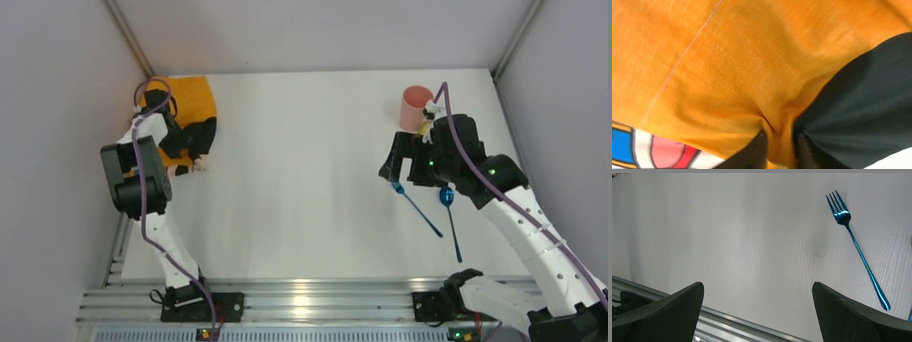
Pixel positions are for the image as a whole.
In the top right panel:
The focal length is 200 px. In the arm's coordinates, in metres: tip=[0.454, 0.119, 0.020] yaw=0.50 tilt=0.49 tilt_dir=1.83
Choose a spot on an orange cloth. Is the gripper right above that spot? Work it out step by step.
Orange cloth: pixel (742, 51)
Going straight down, the gripper lands at: (781, 134)
Error right in the image: about -0.023 m
Error up in the image: about 0.062 m
Image right, in the arm's axes = (cos(yaw), sin(yaw)) = (cos(0.50), sin(0.50)) = (0.878, 0.479)
Image up, in the arm's axes = (-sin(yaw), cos(yaw)) = (-0.479, 0.878)
Move = error right * image right + error up * image up = -0.023 * (0.878, 0.479) + 0.062 * (-0.479, 0.878) = (-0.050, 0.043) m
Target = tip + move = (0.454, 0.119) + (-0.050, 0.043) = (0.404, 0.162) m
Distance to move = sqrt((-0.050)^2 + 0.043^2) = 0.066 m
Lined up (within 0.02 m)? 0.066 >= 0.02, so no
